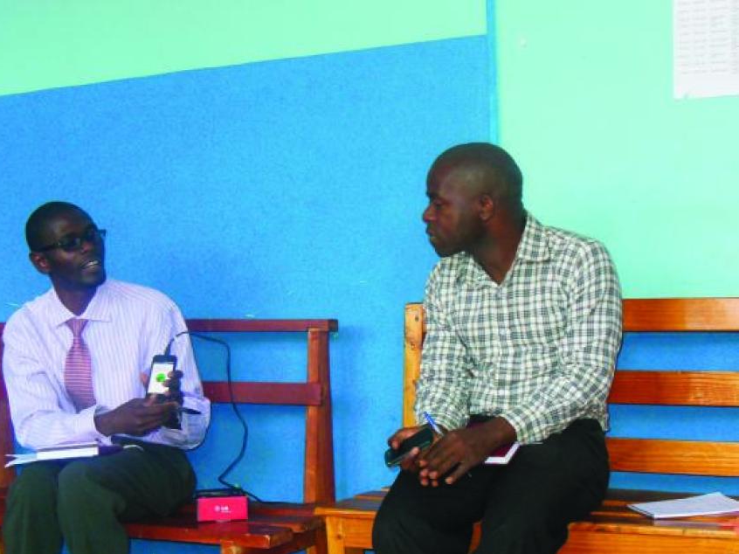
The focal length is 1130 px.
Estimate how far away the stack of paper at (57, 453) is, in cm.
297.9
